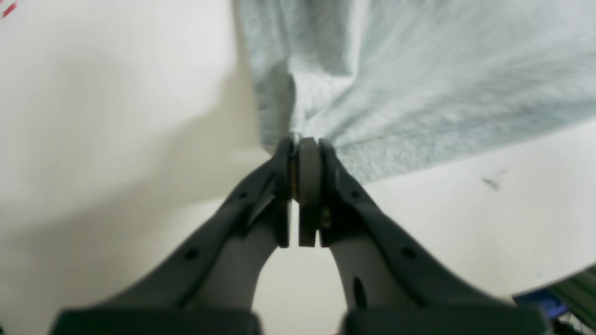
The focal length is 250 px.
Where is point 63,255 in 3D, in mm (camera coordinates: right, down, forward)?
(-216, 77, 225)

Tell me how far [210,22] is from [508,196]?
253mm

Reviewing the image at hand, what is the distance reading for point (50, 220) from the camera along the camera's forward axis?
221mm

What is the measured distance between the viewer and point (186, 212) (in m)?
0.205

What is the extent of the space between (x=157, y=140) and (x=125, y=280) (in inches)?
5.07

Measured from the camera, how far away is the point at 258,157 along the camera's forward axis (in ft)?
0.632

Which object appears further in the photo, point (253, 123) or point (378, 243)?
point (253, 123)

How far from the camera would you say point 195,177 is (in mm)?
200

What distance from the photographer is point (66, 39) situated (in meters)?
0.198

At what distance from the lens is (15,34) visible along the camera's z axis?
20.3cm

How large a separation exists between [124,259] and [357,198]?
0.751 feet

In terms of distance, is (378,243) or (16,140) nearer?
(378,243)

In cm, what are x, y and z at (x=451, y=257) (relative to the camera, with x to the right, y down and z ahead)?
(11.4, 6.8, 19.3)

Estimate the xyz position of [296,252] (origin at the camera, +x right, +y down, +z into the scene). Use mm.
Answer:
(-5, 65, 200)

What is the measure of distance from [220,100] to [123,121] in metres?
0.084

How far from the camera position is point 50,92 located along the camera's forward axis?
0.674 ft

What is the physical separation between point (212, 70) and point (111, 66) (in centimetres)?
8.5

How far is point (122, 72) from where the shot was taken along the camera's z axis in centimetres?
19.6

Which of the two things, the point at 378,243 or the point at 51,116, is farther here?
the point at 51,116

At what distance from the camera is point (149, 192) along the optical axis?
206 millimetres

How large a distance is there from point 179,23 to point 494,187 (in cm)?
26.2
